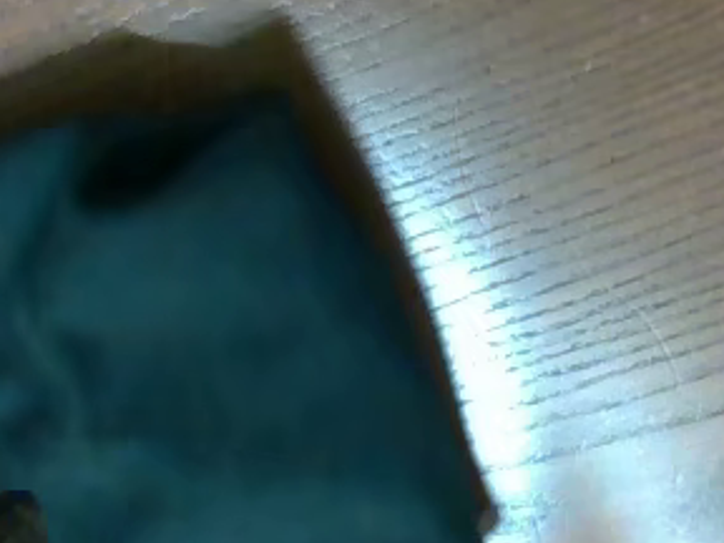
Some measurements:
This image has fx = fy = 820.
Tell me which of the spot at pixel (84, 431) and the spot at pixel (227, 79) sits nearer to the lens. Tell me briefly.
The nearer one is the spot at pixel (227, 79).
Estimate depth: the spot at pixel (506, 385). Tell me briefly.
The depth is 8.6 inches.
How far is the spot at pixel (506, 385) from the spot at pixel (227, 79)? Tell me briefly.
4.2 inches
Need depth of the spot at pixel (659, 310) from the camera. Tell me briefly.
Around 8.1 inches.
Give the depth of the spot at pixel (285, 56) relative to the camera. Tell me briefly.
Looks like 7.2 inches.
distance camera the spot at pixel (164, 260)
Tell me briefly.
Maybe 7.7 inches.
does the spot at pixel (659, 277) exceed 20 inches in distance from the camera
no
